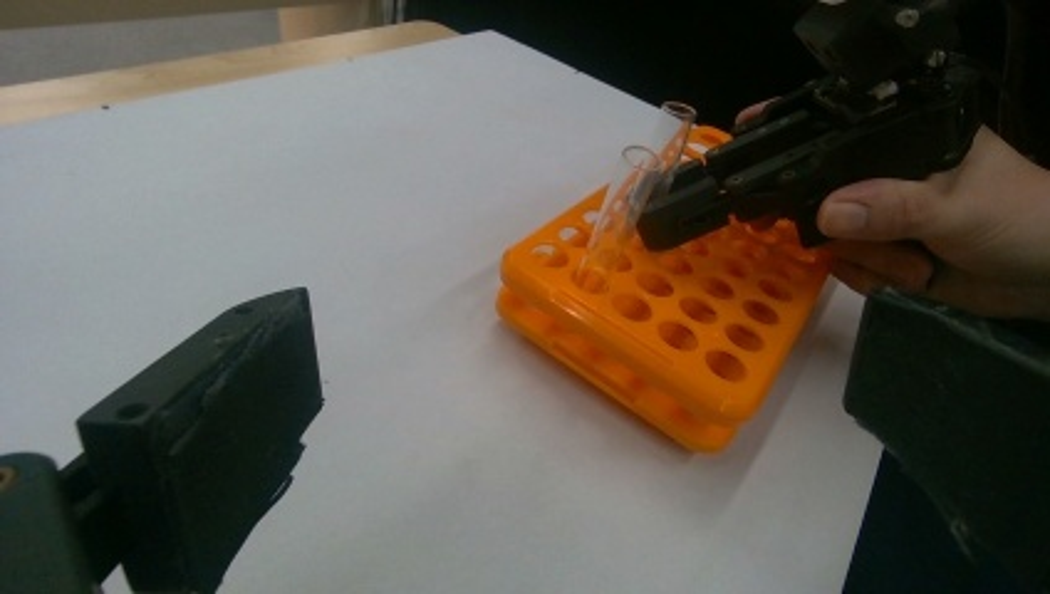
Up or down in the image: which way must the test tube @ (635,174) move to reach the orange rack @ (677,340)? down
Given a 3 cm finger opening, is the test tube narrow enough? yes
